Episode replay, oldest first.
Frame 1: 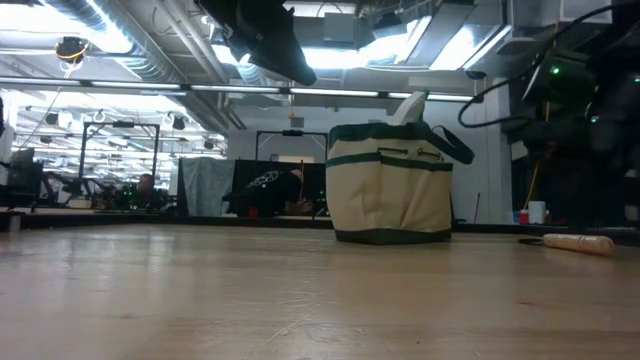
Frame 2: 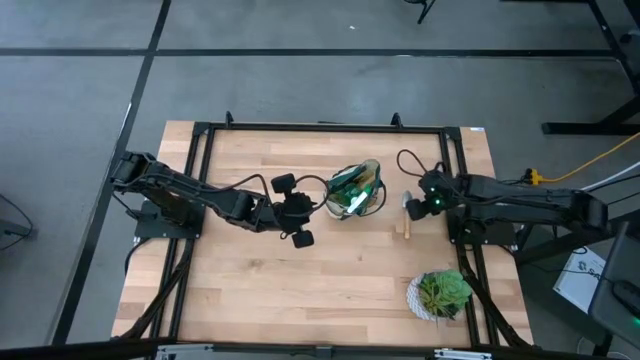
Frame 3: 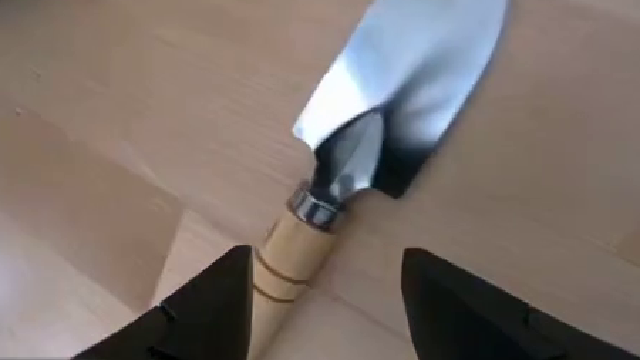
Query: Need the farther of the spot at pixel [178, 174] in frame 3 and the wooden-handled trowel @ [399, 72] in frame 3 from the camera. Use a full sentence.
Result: Between the spot at pixel [178, 174] in frame 3 and the wooden-handled trowel @ [399, 72] in frame 3, the greater distance from the camera belongs to the spot at pixel [178, 174] in frame 3.
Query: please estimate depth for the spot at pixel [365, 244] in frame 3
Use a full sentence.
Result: Along the camera's viewing axis, the spot at pixel [365, 244] in frame 3 is 133 millimetres out.
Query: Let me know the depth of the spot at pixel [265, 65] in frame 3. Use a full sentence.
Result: Seen from the camera, the spot at pixel [265, 65] in frame 3 lies at a depth of 138 millimetres.
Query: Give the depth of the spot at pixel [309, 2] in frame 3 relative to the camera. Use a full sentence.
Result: The camera is separated from the spot at pixel [309, 2] in frame 3 by 131 millimetres.
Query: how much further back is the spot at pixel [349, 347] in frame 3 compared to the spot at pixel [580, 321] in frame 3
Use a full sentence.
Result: The extra depth of the spot at pixel [349, 347] in frame 3 over the spot at pixel [580, 321] in frame 3 is 21 millimetres.
